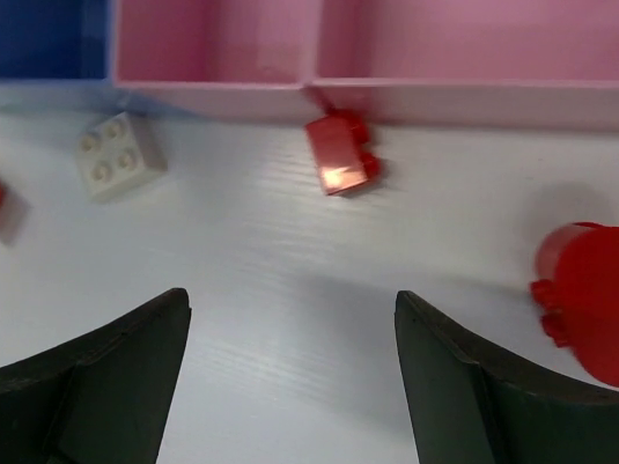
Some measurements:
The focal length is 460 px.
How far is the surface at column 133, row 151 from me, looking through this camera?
0.226 metres
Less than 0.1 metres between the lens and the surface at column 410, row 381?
Nope
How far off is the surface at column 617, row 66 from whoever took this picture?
0.187 metres
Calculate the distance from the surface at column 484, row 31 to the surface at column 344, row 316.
0.144 metres
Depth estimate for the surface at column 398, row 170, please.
0.214 metres
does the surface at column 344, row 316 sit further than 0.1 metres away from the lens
Yep
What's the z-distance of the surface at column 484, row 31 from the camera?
0.198 metres
